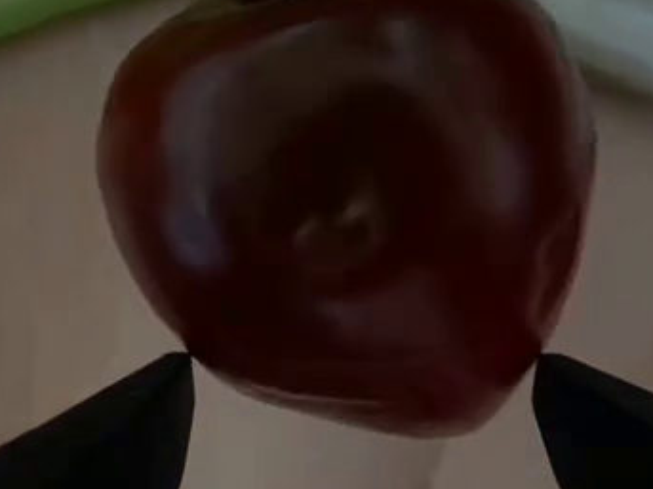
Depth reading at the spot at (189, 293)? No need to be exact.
4 inches.
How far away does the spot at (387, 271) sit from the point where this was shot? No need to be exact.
3 inches.
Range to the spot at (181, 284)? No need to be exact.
4 inches.
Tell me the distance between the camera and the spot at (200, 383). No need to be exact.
6 inches.
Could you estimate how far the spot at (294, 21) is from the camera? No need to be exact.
3 inches.
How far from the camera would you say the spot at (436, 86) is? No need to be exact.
3 inches.
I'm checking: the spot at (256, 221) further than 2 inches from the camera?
Yes.
